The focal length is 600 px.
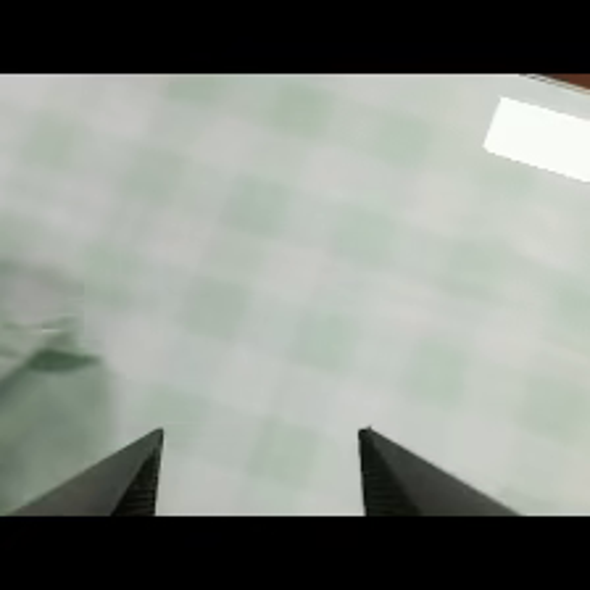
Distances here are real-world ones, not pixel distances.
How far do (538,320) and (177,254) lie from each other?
0.824ft

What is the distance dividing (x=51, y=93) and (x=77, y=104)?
0.070ft

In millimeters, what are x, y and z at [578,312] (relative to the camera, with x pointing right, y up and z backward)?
(219, 11, -412)

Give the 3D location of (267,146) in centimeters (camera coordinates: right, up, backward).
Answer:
(0.8, 13.0, -43.2)

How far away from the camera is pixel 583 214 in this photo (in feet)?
1.388

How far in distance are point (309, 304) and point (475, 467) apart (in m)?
0.151

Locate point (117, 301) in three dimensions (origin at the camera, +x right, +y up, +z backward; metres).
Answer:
(-0.096, 0.018, -0.416)

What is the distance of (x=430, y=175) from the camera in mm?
429

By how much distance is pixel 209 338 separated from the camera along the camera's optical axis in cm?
41.0

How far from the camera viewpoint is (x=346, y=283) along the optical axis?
41.6 centimetres

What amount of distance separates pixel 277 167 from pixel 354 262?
0.087 metres

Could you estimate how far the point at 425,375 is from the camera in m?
0.403

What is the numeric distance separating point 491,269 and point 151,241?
23.7 centimetres

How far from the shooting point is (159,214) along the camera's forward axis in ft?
1.395

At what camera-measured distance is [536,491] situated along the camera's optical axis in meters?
0.385

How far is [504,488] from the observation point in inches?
15.19

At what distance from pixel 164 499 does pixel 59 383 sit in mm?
104

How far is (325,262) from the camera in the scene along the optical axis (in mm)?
418
